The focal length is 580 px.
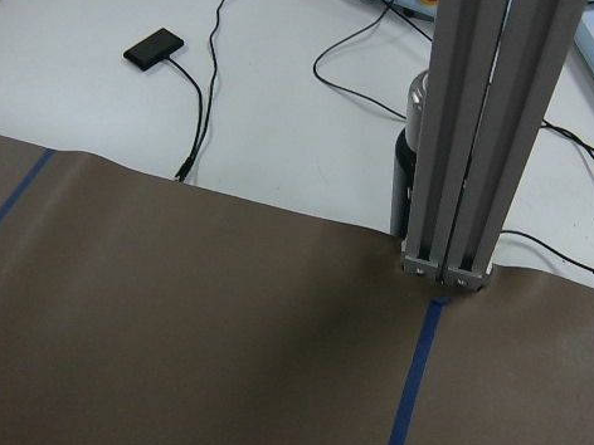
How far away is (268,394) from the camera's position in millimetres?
397

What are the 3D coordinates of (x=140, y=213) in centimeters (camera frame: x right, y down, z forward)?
(-12.5, -0.8, 47.0)

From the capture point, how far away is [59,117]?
58.8cm

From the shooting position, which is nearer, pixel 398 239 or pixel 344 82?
pixel 398 239

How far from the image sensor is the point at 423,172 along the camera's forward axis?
34.1 centimetres

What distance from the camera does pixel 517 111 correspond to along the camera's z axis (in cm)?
28.7

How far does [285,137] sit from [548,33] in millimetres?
318

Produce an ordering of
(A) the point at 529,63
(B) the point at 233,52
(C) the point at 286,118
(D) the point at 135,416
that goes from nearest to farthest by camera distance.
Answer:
(A) the point at 529,63, (D) the point at 135,416, (C) the point at 286,118, (B) the point at 233,52

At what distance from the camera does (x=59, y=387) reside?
0.412 metres

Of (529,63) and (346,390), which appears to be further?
(346,390)

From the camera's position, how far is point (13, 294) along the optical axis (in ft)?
1.466

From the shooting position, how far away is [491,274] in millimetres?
418

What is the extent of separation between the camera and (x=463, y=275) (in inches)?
16.01

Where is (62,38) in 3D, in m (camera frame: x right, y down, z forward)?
(-0.287, -0.226, 0.711)

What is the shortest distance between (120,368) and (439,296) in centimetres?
23.1

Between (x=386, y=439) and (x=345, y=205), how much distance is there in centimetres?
18.5

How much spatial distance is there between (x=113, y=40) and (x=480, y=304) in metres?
0.537

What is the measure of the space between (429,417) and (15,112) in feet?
1.615

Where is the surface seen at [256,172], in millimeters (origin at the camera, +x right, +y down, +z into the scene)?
(-36, -44, 507)

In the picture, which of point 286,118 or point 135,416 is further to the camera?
point 286,118

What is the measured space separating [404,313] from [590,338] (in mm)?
127

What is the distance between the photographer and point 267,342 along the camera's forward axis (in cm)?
41.3

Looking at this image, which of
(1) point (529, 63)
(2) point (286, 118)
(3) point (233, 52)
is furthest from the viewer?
(3) point (233, 52)
